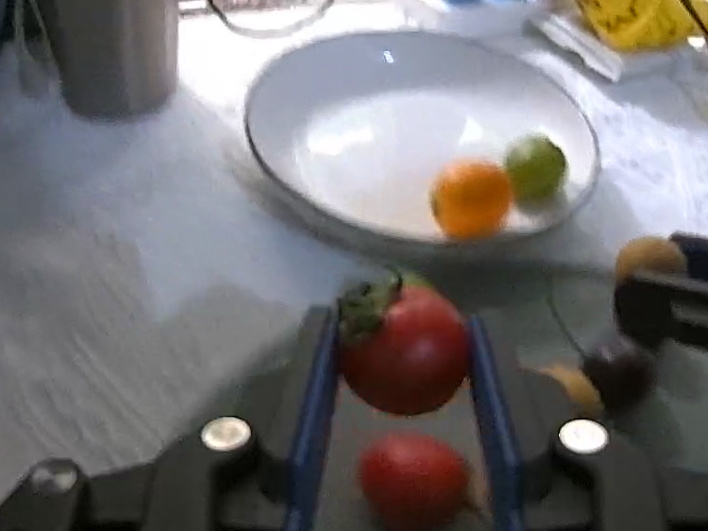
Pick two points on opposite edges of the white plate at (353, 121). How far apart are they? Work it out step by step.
Actual span ≈ 17.4 cm
Edges: (246, 111), (598, 165)
Span in the image = sqrt((598 - 246)^2 + (165 - 111)^2) = 356 px
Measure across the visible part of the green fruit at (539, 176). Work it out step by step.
Actual span ≈ 3.1 cm
Edges: (525, 137), (548, 199)
Span in the image = sqrt((548 - 525)^2 + (199 - 137)^2) = 66 px
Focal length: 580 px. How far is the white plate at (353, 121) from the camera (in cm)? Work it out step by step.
Depth = focal length * actual span / span in the image = 580 * 17.4 / 356 = 28.3 cm
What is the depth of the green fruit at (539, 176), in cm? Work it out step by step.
Depth = focal length * actual span / span in the image = 580 * 3.1 / 66 = 27.2 cm
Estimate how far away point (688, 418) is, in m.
0.196
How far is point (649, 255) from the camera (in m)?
0.167
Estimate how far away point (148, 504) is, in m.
0.061
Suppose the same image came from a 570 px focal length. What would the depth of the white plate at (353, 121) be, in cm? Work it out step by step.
Depth = focal length * actual span / span in the image = 570 * 17.4 / 356 = 27.9 cm
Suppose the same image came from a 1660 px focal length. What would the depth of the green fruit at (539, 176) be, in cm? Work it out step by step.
Depth = focal length * actual span / span in the image = 1660 * 3.1 / 66 = 78.0 cm
